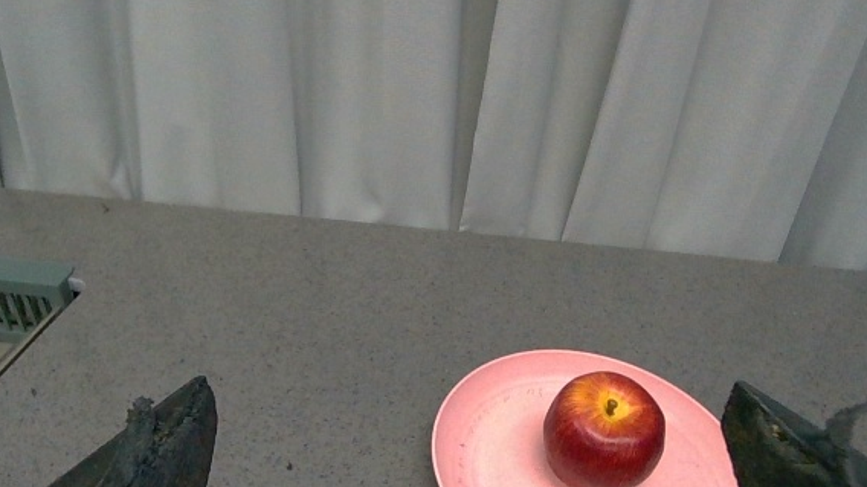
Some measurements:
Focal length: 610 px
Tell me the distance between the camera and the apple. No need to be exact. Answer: 39 cm
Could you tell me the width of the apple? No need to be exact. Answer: 7 cm
